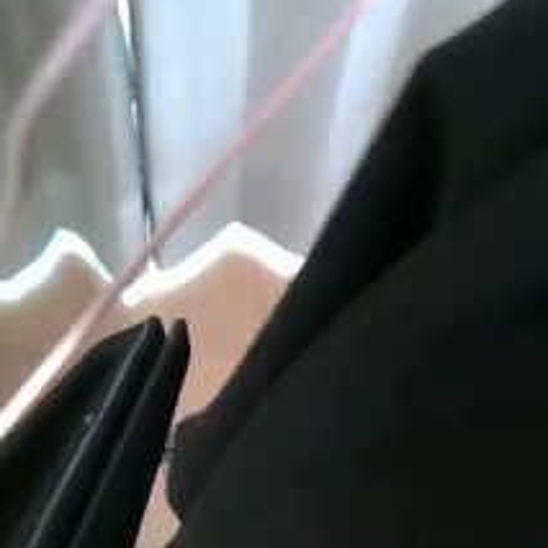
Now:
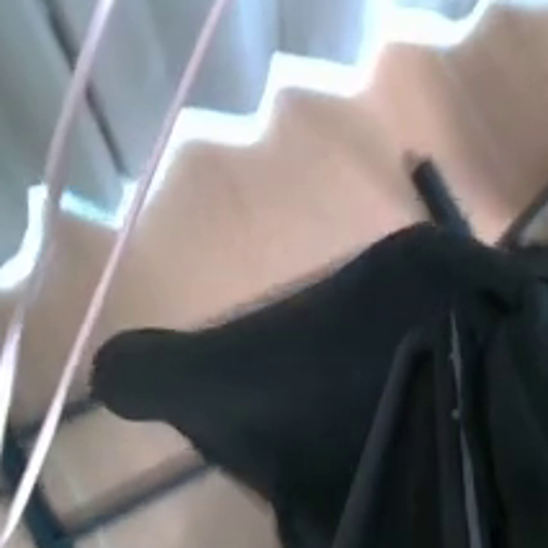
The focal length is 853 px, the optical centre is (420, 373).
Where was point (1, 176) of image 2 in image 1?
[38, 185]
